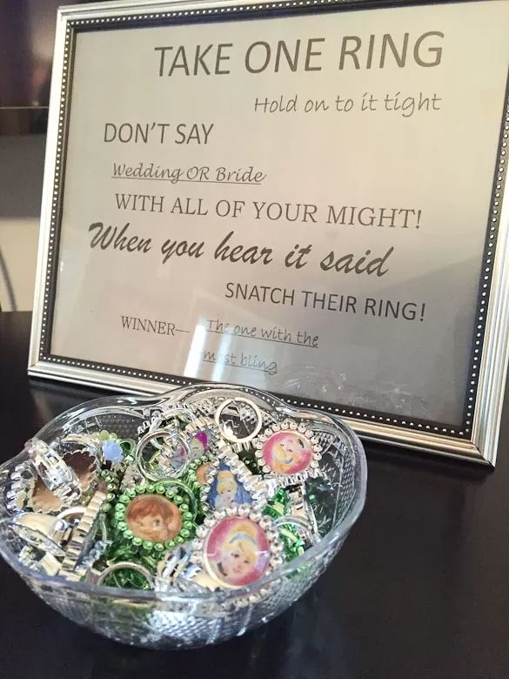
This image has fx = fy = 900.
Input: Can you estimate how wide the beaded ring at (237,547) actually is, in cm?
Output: 2.1 centimetres
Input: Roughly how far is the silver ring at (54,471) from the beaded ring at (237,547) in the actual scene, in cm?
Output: 5.9 centimetres
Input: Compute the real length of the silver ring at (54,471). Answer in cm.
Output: 2.0 centimetres
